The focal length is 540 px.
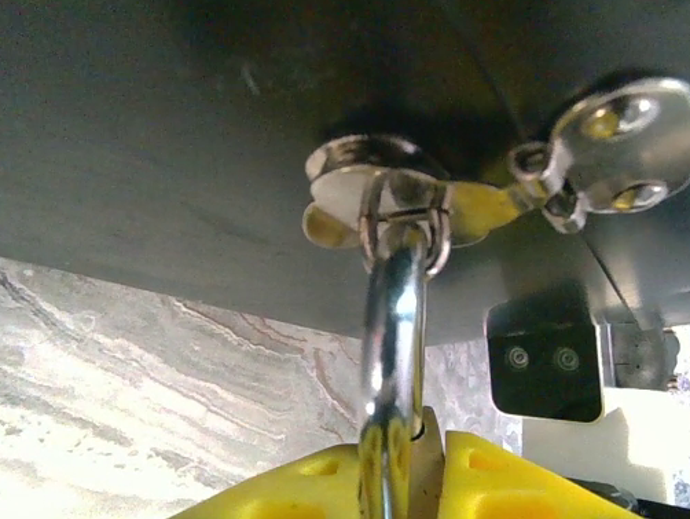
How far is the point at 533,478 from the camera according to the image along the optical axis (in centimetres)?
7.2

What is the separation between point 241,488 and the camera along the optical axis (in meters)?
0.074

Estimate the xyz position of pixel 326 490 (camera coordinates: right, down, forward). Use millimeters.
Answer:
(-2, 31, 72)

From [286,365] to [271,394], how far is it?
0.036ft

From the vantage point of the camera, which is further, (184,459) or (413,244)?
(184,459)

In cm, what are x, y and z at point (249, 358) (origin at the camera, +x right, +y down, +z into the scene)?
(-2.9, 3.1, 16.9)

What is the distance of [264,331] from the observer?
6.84 inches

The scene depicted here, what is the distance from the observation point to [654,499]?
0.543 ft

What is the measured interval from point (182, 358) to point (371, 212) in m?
0.099

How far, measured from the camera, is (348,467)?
0.079 metres

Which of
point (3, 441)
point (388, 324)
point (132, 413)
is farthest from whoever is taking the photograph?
point (132, 413)

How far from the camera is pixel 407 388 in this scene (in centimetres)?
6.3

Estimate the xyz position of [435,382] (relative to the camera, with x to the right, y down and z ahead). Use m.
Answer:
(0.048, 0.065, 0.281)

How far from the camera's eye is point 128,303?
0.134m

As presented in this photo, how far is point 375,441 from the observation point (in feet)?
0.205

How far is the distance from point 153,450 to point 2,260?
0.197 ft

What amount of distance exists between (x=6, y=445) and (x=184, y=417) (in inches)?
1.75

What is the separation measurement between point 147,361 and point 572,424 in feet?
0.446

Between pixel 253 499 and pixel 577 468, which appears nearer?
pixel 253 499

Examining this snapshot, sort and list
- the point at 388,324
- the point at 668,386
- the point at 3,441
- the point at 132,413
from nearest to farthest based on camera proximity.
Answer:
the point at 388,324
the point at 3,441
the point at 132,413
the point at 668,386

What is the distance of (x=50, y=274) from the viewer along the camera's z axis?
0.119 m

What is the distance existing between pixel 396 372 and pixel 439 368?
9.08 inches
